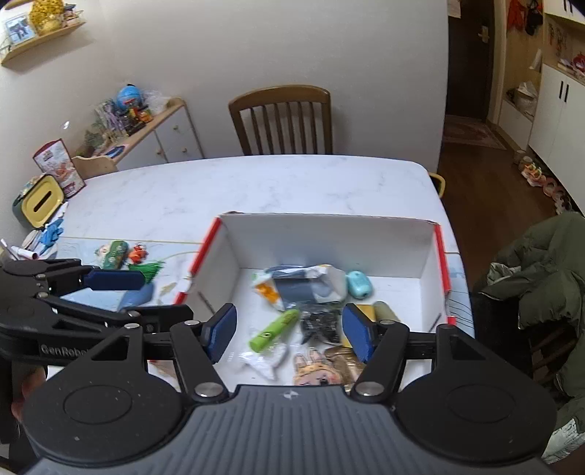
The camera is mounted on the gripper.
At which pixel can you see the wooden chair, and how far away, in cm? -> (281,121), 117.3 cm
Tell me the distance between the camera and the spot at pixel (185,97). -> The depth is 119.6 cm.
Please report the distance between the lens and the spot at pixel (344,173). -> 56.1 cm or so.
